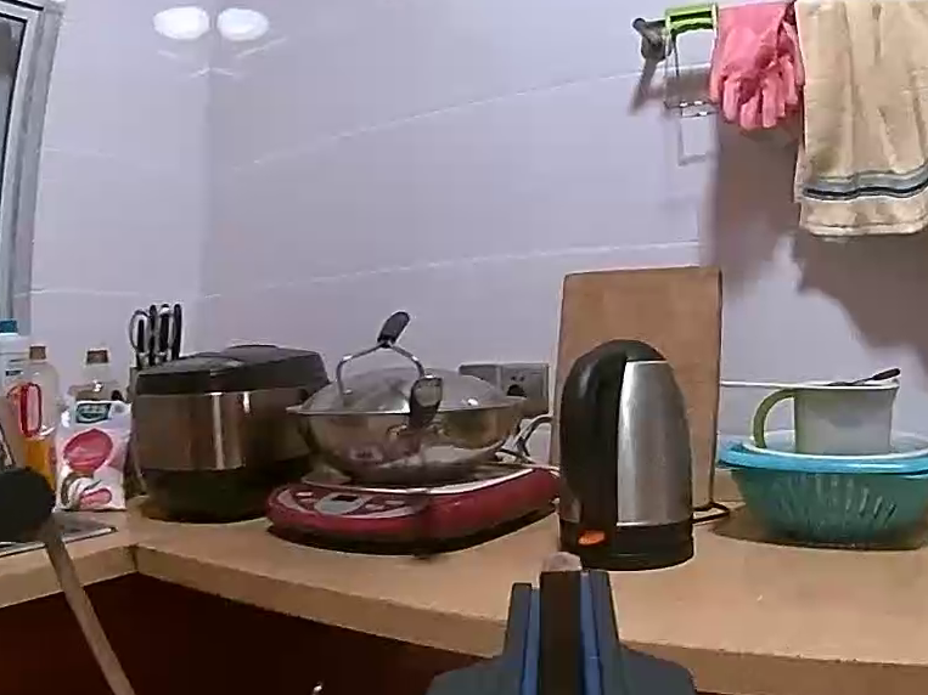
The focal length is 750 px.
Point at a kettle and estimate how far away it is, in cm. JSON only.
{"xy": [622, 407], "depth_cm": 74.3}
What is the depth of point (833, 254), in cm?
102.0
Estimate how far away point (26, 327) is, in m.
1.21
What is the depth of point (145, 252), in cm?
145.2
